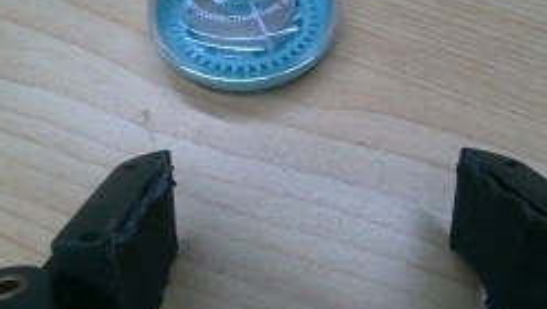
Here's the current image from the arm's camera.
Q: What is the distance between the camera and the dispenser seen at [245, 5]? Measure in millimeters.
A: 124 mm
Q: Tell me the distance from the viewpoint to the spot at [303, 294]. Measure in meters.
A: 0.103 m
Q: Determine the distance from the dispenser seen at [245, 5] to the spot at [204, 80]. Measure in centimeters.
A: 2.2 cm
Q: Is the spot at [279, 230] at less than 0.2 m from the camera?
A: Yes
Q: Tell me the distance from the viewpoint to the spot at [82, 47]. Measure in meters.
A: 0.137 m
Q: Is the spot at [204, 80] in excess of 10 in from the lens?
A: No
